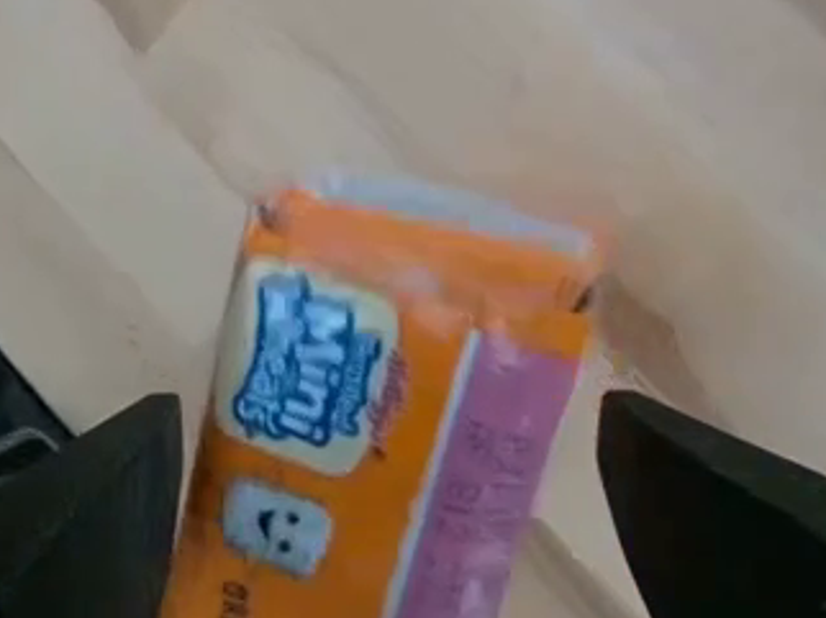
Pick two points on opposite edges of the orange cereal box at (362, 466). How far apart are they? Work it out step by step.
True size ≈ 4.1 cm
Edge pixels: (200, 426), (529, 508)
Size in pixels = sqrt((529 - 200)^2 + (508 - 426)^2) = 339 px
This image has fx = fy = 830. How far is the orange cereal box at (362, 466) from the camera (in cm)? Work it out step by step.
Distance from the camera = focal length * true size / size in pixels = 830 * 4.1 / 339 = 10.0 cm
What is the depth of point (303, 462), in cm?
9.9
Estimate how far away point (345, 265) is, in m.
0.10
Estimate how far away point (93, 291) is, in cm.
25.4
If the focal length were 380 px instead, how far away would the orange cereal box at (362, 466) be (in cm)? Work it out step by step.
Distance from the camera = focal length * true size / size in pixels = 380 * 4.1 / 339 = 4.6 cm
